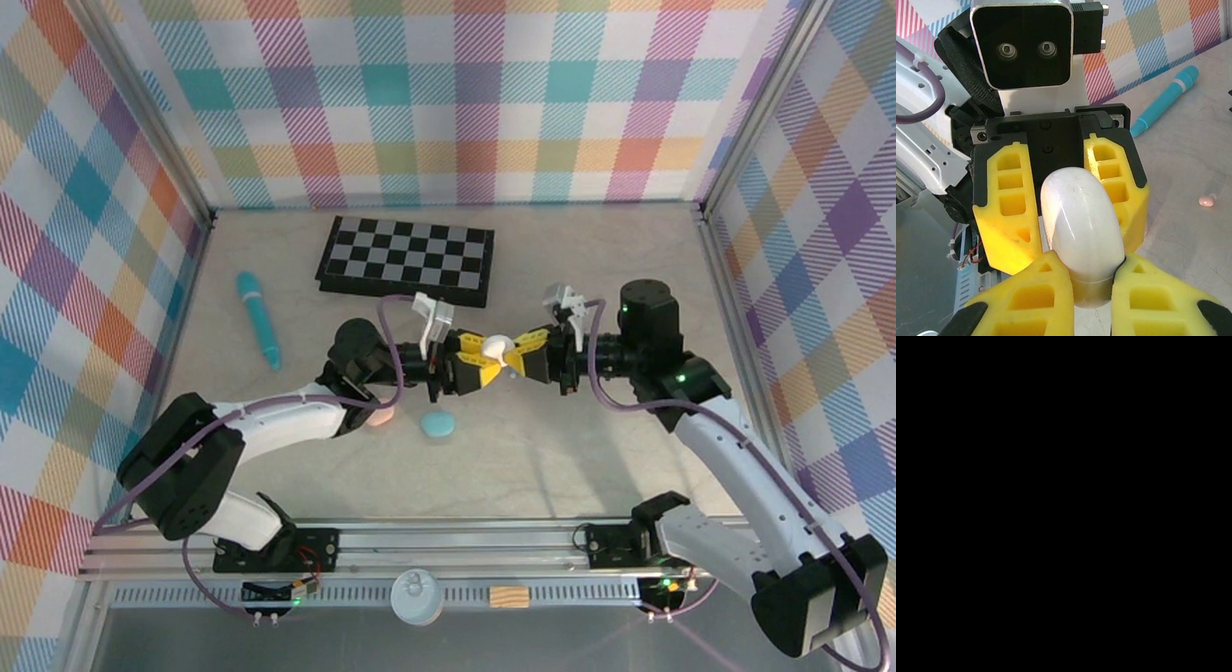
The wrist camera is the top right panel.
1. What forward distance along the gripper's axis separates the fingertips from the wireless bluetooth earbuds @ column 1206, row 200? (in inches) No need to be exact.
11
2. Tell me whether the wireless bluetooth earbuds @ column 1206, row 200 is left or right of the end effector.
right
